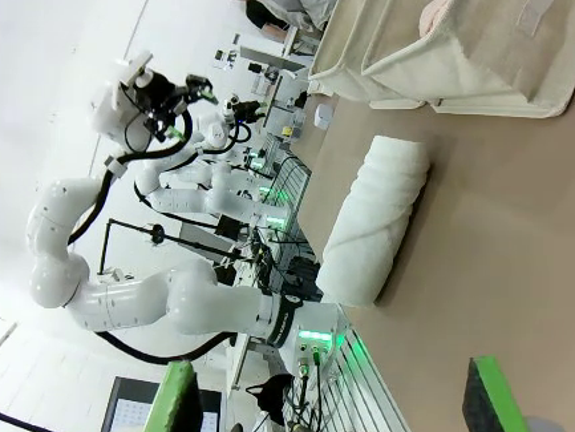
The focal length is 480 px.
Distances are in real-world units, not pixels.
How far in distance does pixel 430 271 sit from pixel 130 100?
702 mm

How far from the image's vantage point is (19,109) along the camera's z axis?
4.466 metres

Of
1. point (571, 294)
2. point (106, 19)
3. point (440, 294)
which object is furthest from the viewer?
point (106, 19)

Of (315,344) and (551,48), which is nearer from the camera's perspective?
(551,48)

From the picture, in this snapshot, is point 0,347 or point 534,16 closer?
point 534,16

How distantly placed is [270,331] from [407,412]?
65.4 cm

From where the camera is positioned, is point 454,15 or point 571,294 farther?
point 454,15

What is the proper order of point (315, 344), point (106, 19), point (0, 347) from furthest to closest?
1. point (106, 19)
2. point (0, 347)
3. point (315, 344)

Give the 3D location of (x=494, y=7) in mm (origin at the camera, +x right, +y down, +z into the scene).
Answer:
(156, -165, 323)

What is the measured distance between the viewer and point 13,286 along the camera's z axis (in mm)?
4320

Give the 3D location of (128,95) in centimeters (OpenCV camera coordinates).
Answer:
(-32.4, -24.4, 91.4)

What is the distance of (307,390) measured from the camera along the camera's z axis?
3.666 ft

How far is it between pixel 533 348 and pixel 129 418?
1.258 m

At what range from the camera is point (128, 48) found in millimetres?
4593

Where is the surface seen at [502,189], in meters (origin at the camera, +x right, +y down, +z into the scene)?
(0.198, -0.026, 0.413)

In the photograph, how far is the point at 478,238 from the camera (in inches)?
16.79

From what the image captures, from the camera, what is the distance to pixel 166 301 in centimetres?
103.1

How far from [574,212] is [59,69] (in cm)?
515.7

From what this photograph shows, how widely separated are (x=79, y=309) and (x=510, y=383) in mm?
926

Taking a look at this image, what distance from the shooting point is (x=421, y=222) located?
21.70 inches

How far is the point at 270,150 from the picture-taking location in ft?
12.538

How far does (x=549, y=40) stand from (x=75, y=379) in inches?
146.40

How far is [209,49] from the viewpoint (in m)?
4.762
